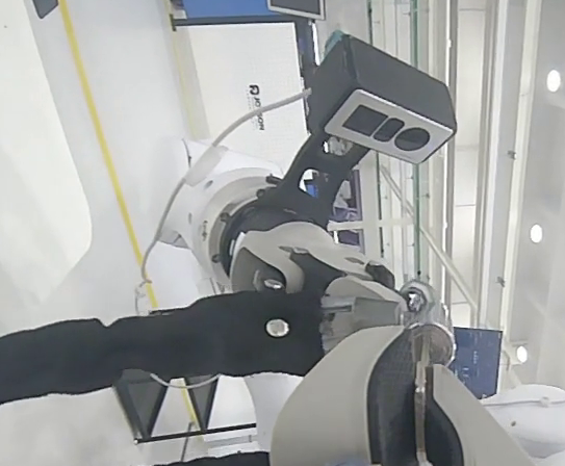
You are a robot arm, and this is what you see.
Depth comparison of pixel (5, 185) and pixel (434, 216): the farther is pixel (434, 216).
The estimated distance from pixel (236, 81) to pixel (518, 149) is 9.5 feet.
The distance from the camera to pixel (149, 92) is 13.3 feet.
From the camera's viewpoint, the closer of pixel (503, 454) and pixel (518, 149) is pixel (503, 454).
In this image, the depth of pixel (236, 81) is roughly 16.1 feet.
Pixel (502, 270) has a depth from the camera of 18.8 feet.
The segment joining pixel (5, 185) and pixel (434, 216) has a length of 21.0 feet.
